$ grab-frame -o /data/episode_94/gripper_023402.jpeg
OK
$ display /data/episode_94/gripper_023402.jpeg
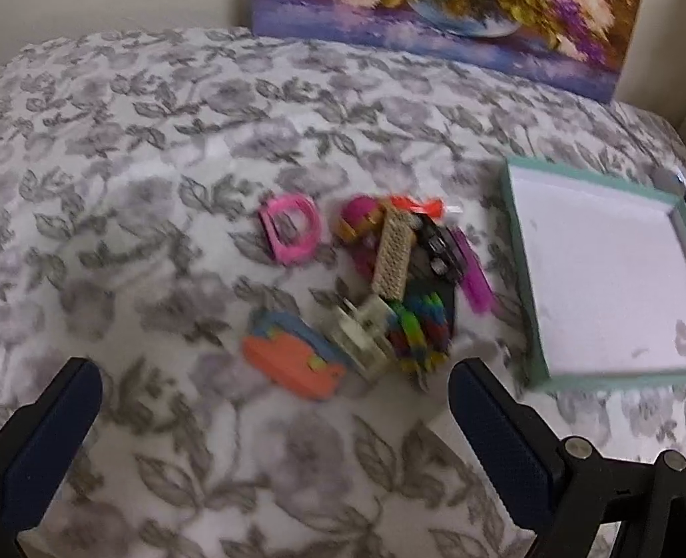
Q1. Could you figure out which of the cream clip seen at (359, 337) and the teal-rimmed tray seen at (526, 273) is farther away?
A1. The teal-rimmed tray.

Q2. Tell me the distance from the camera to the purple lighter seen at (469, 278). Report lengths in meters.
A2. ~0.334 m.

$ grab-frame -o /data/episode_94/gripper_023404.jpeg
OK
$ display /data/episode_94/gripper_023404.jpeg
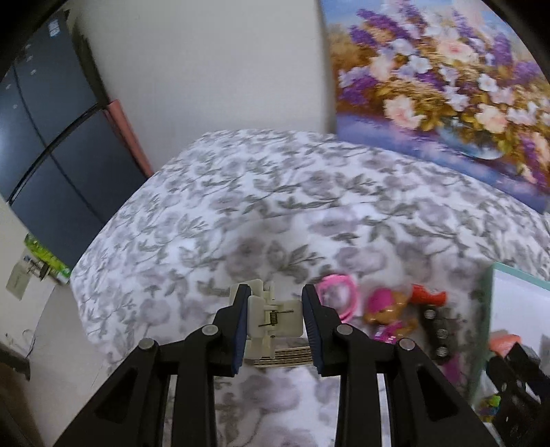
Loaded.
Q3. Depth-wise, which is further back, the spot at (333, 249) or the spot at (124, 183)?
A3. The spot at (124, 183).

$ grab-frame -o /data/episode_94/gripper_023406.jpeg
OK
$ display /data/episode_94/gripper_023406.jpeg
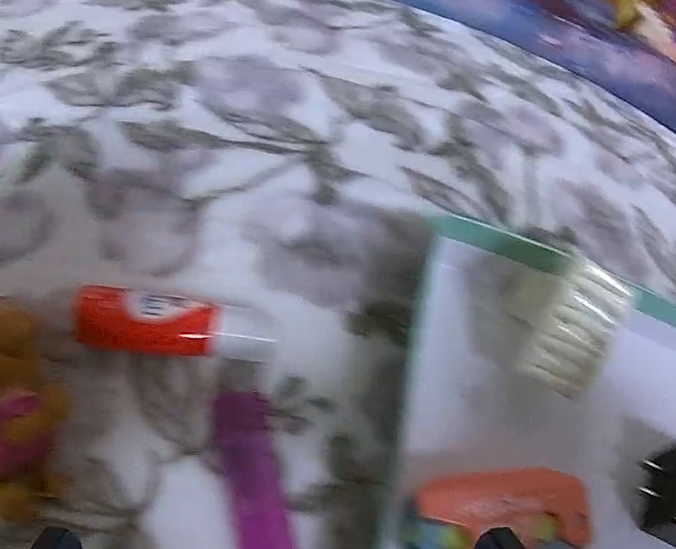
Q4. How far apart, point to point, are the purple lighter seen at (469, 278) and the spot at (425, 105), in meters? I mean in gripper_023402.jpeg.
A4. ~0.228 m.

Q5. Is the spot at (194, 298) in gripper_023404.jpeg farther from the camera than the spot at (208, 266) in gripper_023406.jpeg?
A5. Yes.

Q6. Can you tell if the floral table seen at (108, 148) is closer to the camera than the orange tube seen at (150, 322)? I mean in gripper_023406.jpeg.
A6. No.

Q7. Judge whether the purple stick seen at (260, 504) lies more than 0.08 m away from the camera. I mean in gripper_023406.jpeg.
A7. Yes.

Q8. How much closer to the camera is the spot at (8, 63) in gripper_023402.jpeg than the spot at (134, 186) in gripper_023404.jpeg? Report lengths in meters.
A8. 0.715 m.

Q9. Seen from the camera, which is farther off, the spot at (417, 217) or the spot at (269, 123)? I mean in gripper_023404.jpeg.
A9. The spot at (269, 123).

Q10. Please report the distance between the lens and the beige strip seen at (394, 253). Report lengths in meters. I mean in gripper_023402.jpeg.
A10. ~0.299 m.

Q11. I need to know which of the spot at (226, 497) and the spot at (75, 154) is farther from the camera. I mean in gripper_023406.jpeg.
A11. The spot at (75, 154).

